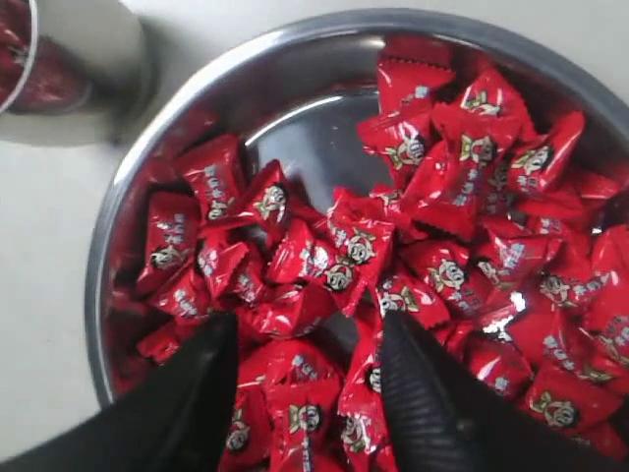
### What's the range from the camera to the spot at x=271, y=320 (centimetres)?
20.3 cm

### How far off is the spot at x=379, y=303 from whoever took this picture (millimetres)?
197 mm

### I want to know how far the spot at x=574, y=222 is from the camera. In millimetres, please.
174 mm

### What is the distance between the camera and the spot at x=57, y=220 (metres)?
0.258 m

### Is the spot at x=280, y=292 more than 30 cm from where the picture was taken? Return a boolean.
false

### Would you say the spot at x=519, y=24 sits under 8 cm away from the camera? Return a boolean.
false

